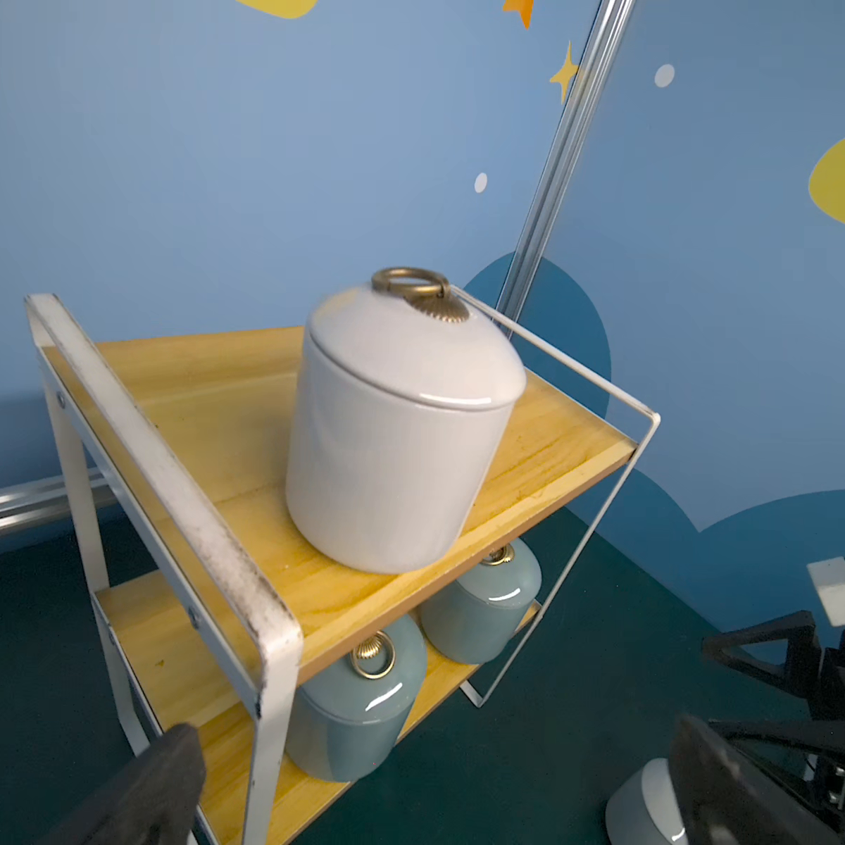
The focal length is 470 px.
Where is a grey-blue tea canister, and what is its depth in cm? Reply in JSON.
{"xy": [352, 705], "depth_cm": 23.1}
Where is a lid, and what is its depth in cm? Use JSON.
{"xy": [408, 339], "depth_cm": 13.5}
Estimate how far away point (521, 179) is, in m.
0.748
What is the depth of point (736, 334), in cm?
67.1
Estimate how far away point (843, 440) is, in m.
0.623
